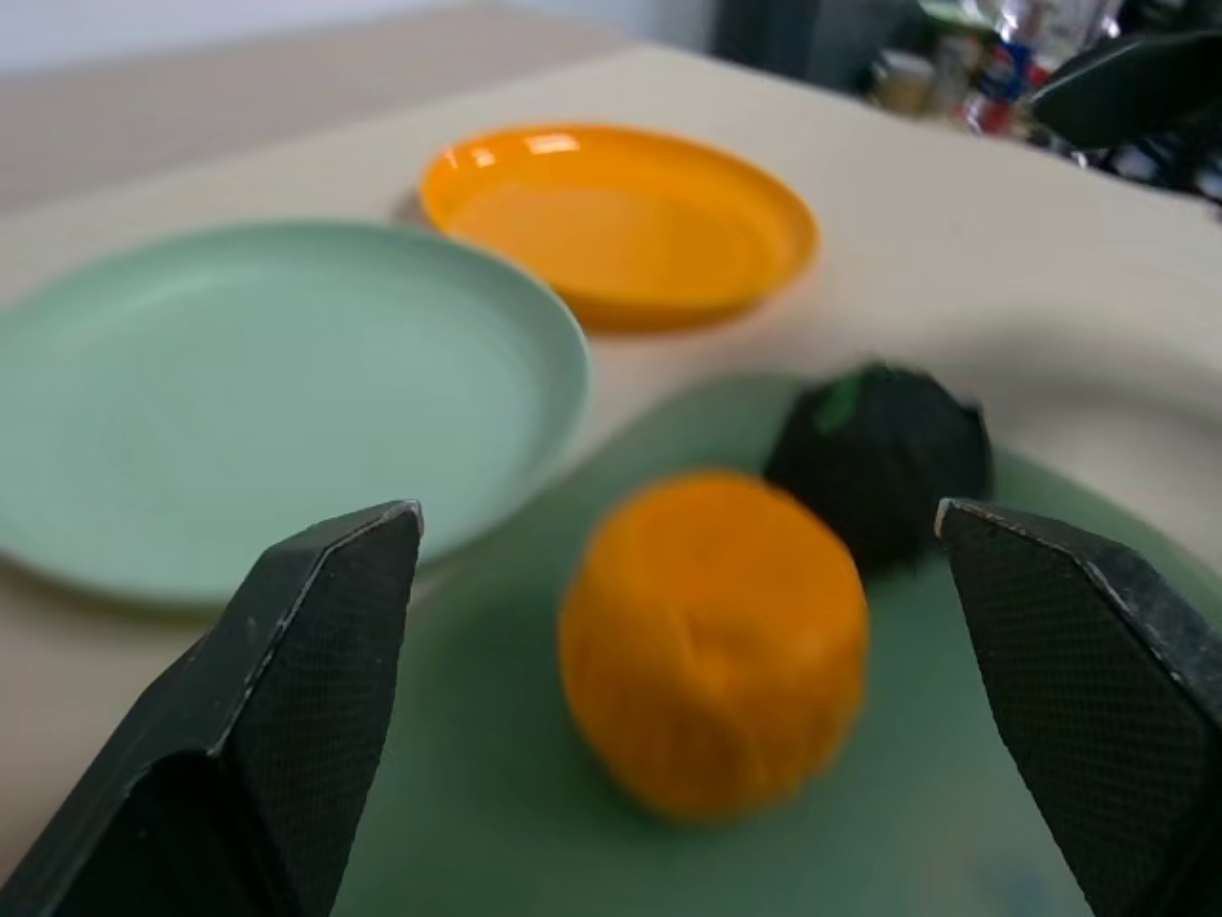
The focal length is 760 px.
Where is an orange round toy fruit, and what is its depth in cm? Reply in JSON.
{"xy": [715, 635], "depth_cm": 13.9}
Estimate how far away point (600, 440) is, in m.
0.26
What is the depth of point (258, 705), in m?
0.06
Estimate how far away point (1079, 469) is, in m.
0.28
